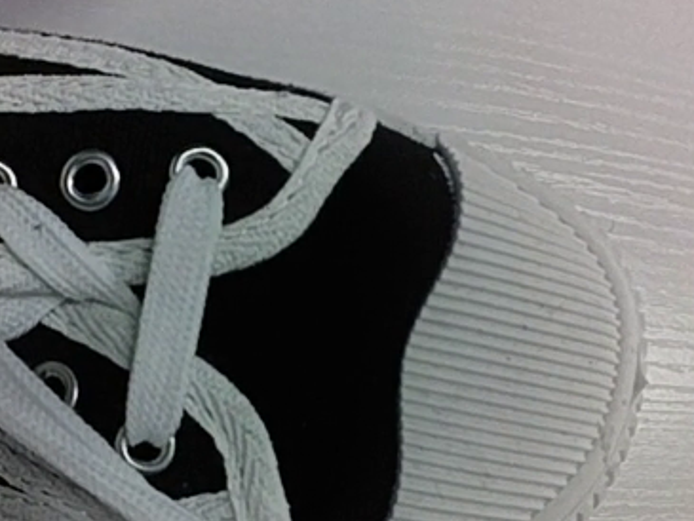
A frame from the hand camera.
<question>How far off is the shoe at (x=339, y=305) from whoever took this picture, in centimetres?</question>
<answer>9.3 cm.</answer>
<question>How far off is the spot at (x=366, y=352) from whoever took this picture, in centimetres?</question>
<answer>9.3 cm.</answer>
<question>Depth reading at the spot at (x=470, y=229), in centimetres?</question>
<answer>9.9 cm.</answer>
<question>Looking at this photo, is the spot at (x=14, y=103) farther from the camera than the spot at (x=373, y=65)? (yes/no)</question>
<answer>No.</answer>
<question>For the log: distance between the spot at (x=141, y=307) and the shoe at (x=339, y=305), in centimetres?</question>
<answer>2.8 cm.</answer>
